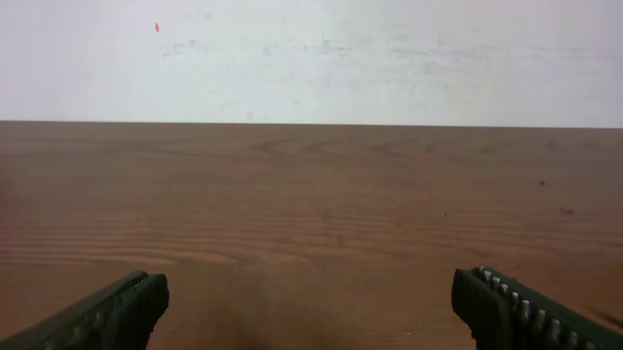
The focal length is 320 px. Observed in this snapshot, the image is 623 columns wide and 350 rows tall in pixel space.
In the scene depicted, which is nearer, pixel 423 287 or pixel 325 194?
pixel 423 287

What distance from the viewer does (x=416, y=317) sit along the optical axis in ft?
0.891

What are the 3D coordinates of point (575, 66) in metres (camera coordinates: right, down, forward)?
(0.492, -0.208, 0.588)

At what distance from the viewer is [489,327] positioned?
0.263 ft

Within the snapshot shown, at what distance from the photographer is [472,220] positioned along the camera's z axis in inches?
15.28

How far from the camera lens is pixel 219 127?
60.4cm

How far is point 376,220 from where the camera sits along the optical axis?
38.2 cm

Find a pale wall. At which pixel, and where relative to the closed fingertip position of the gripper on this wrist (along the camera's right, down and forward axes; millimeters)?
(311, 58), offset (-4, -237, 448)

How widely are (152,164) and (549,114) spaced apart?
74.5 cm

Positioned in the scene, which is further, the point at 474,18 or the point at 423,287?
the point at 474,18

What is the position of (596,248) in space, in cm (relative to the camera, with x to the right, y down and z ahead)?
(31.6, 8.1, 35.1)

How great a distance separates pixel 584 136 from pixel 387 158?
0.441 metres

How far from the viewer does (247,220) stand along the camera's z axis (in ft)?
1.231

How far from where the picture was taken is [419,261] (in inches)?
12.86

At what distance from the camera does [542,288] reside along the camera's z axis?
0.301m

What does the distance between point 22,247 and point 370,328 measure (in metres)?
0.361

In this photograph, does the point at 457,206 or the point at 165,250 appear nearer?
the point at 165,250

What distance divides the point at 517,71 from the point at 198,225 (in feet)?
2.007
